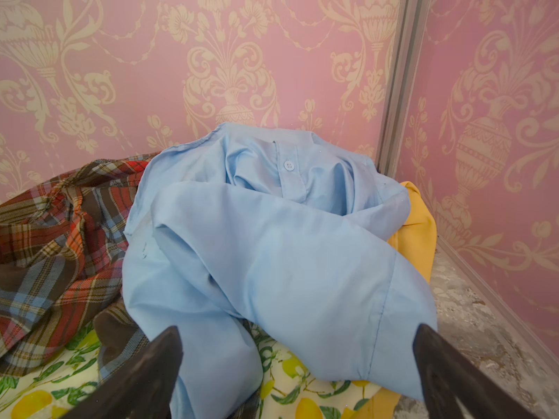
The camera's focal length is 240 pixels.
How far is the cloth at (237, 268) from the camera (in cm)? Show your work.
Real span ≈ 22.9 cm
Edge pixels: (124, 279), (399, 253)
Span in the image = √((399 - 124)² + (279 - 253)²) = 276 px
Depth = focal length · real span / span in the image = 240 · 22.9 / 276 = 19.9 cm
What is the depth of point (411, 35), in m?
0.409
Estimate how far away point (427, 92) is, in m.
0.417
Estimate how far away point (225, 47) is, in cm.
39.5
